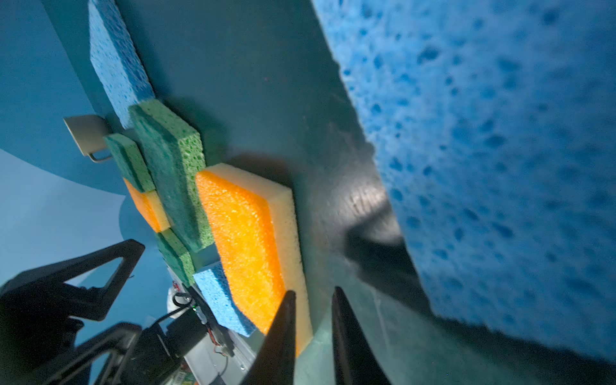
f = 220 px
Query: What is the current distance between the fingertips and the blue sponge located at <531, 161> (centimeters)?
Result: 8.7 cm
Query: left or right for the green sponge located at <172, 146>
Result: Left
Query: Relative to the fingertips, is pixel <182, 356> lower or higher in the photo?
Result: Lower
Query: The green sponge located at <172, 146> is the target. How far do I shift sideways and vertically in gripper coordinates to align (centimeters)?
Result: 9.3 cm to the left, 4.4 cm up
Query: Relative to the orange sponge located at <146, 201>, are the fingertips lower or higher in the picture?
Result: Lower
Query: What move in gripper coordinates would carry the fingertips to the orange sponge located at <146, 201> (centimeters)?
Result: 25.3 cm to the left, 8.5 cm down, 22.3 cm forward
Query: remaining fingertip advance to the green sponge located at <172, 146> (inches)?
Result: 3.0 in
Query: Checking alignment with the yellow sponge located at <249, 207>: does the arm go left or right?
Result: Left
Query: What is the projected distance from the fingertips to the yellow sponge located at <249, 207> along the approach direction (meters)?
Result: 0.025 m
